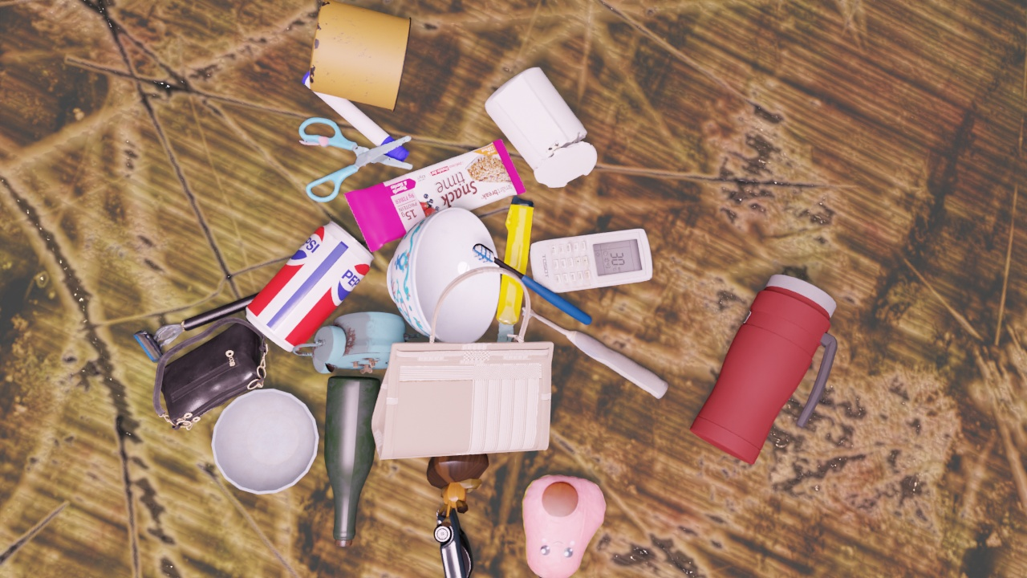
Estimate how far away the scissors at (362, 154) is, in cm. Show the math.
Opposite edges: (301, 140), (410, 139)
Actual span across the view ≈ 12.2 cm
Span in pixels = √((410 − 301)² + (140 − 139)²) = 109 px
Focal length ≈ 740 px
Depth = focal length × actual span ÷ span in pixels = 740 × 12.2 ÷ 109 = 82.8 cm
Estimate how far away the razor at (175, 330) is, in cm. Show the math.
Opposite edges: (133, 335), (257, 295)
Actual span across the view ≈ 13.9 cm
Span in pixels = √((257 − 133)² + (335 − 295)²) = 130 px
Depth = focal length × actual span ÷ span in pixels = 740 × 13.9 ÷ 130 = 79.1 cm
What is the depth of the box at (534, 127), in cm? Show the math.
Opposite edges: (507, 81), (578, 177)
Actual span across the view ≈ 13.3 cm
Span in pixels = √((578 − 507)² + (177 − 81)²) = 119 px
Depth = focal length × actual span ÷ span in pixels = 740 × 13.3 ÷ 119 = 82.7 cm
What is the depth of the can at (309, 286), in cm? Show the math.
Opposite edges: (353, 238), (265, 336)
Actual span across the view ≈ 14.0 cm
Span in pixels = √((353 − 265)² + (336 − 238)²) = 132 px
Depth = focal length × actual span ÷ span in pixels = 740 × 14.0 ÷ 132 = 78.5 cm
